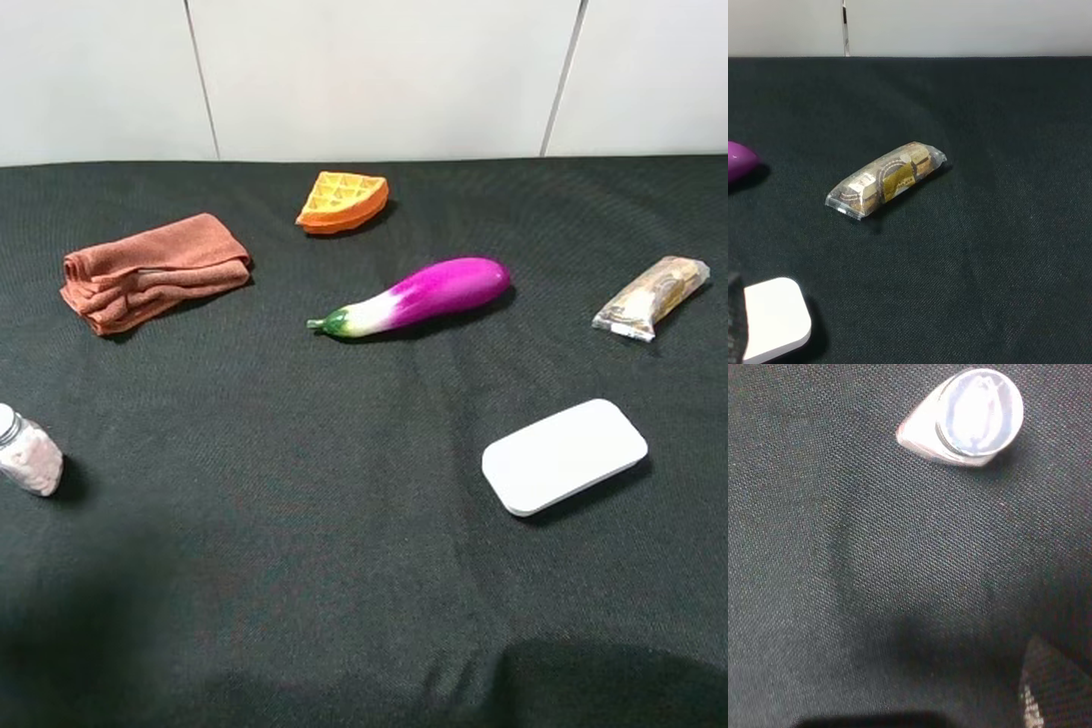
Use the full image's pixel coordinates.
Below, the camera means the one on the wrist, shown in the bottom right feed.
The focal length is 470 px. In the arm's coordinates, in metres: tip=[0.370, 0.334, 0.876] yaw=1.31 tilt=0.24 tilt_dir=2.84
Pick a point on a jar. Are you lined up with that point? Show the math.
Jar: pixel (966, 415)
Where the gripper would land: (848, 564)
Gap right in the picture ≈ 0.042 m
Gap up in the picture ≈ 0.071 m
Picture right, in the arm's axes = (cos(yaw), sin(yaw)) = (cos(1.31), sin(1.31)) = (0.258, 0.966)
Picture up, in the arm's axes = (-sin(yaw), cos(yaw)) = (-0.966, 0.258)
Move = gap right × picture right + gap up × picture up = 0.042 × (0.258, 0.966) + 0.071 × (-0.966, 0.258) = (-0.058, 0.059) m
Goal = tip + move = (0.370, 0.334) + (-0.058, 0.059) = (0.312, 0.393) m
Length of the move = √((-0.058)² + 0.059²) = 0.083 m
Lined up (within 0.02 m)? 0.083 ≥ 0.02, so no
